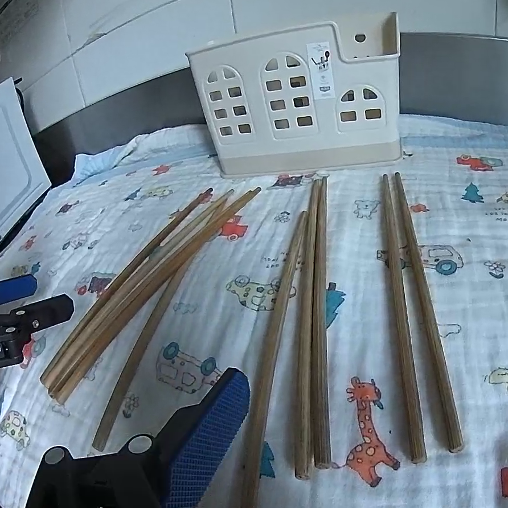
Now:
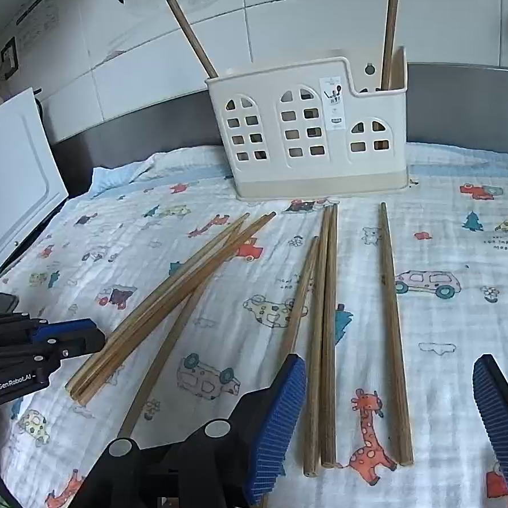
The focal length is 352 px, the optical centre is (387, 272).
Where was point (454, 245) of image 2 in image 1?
[454, 218]
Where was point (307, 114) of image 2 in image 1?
[293, 82]
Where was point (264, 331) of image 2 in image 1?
[248, 314]
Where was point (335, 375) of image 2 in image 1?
[327, 362]
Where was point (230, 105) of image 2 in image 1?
[212, 77]
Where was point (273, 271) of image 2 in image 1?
[259, 249]
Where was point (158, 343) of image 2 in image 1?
[137, 332]
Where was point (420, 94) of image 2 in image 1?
[413, 65]
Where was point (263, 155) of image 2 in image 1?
[247, 128]
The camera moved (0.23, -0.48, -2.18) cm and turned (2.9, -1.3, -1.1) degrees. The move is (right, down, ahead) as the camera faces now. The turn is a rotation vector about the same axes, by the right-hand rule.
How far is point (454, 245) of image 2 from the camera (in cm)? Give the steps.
Same point in image 1: (454, 218)
Lens distortion: small
Corrected for the turn = (454, 218) rotated by (-2.9, 1.3, 1.1) degrees = (463, 237)
Shift in x = 463 - 454 = 9 px, too small to triangulate
Depth by eye ≈ 27.9 cm
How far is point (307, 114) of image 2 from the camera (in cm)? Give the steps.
Same point in image 1: (293, 82)
Lens distortion: too large to triangulate
Depth by eye ≈ 29.4 cm
